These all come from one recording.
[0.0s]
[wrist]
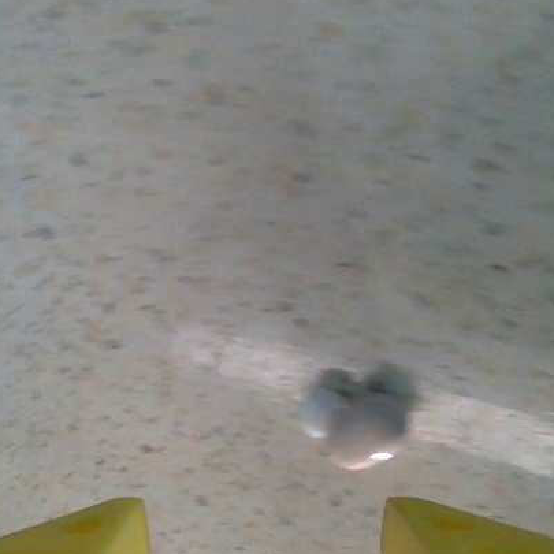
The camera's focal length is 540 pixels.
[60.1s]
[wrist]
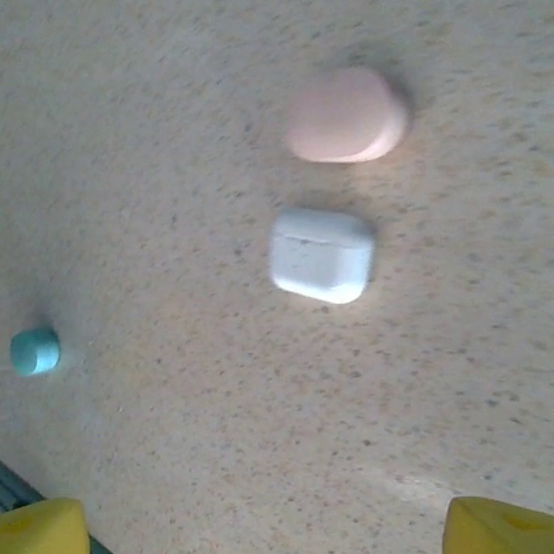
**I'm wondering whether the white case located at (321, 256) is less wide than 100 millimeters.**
Yep.

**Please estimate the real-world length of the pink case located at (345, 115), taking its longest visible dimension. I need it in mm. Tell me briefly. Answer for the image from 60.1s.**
Best guess, 58 millimeters.

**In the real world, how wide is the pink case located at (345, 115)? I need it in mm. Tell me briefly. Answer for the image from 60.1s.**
Probably around 41 millimeters.

